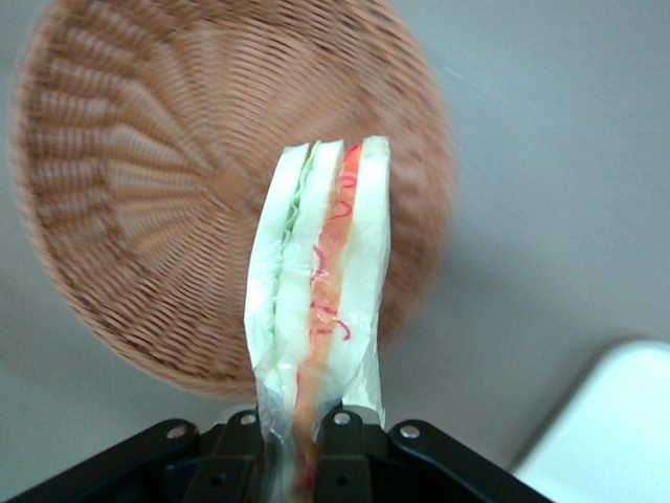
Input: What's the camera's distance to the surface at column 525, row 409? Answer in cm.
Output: Its depth is about 31 cm.
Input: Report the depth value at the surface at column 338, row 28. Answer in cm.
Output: It's about 24 cm away.
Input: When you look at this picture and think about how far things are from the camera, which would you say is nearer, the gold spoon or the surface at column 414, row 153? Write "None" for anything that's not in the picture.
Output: None
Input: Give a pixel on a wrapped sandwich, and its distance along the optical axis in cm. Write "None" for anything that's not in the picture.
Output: column 319, row 299, 14 cm
